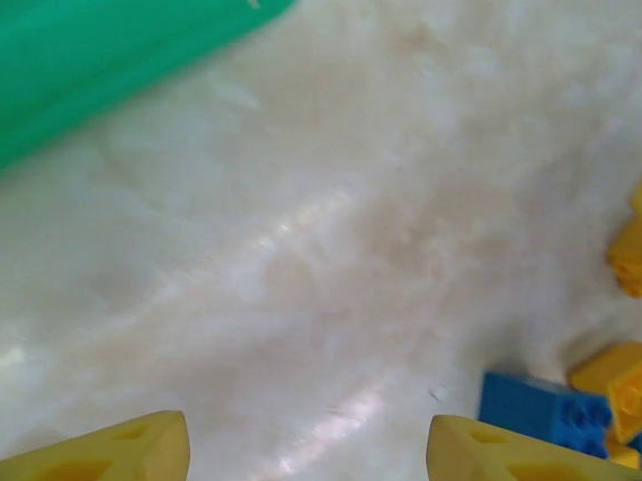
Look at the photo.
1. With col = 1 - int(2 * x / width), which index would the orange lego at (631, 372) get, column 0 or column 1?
Column 0
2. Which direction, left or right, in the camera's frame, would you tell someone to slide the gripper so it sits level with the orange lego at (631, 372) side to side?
Right
